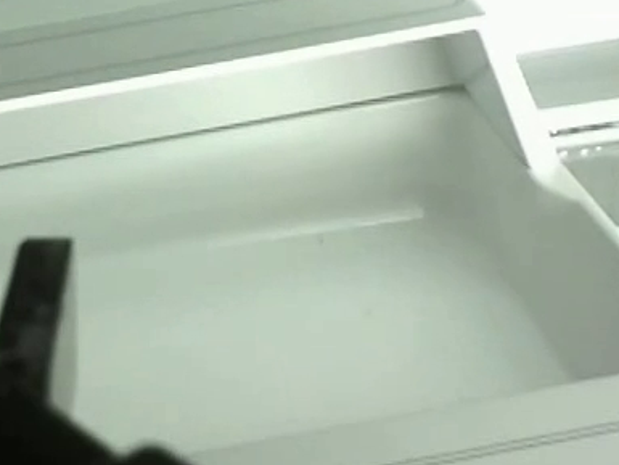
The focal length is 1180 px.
**Question:** Can you tell me which is farther away, the surface at (211, 52) or the surface at (34, 219)?
**Answer:** surface at (34, 219)

**Question:** depth of the surface at (412, 280)
I need it in centimeters.
**Answer:** 65.4

**Question:** Which is closer to the camera if you compare the surface at (12, 235) and the surface at (608, 129)?
**Answer:** surface at (12, 235)

**Question:** Roughly how far is the surface at (391, 464) from the surface at (608, 129) in the actual scene in centimeters?
**Answer:** 97.2

